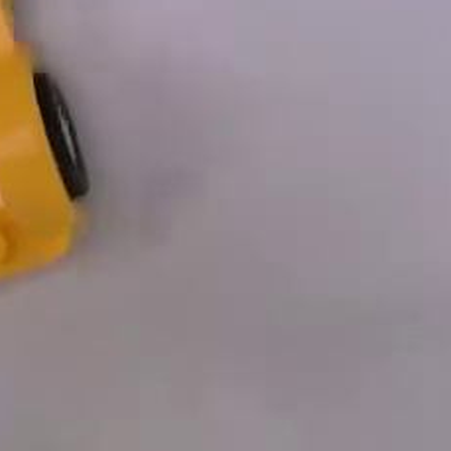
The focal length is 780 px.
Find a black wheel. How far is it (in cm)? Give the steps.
Pixel: (58, 123)
Endpoints: (40, 71), (82, 196)
Apparent size = sqrt((82 - 40)^2 + (196 - 71)^2) = 132 px
Actual size: about 2.5 cm
Distance = focal length * actual size / apparent size = 780 * 2.5 / 132 = 14.8 cm
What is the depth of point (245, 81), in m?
0.16
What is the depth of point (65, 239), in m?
0.15
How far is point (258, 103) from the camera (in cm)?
16.2
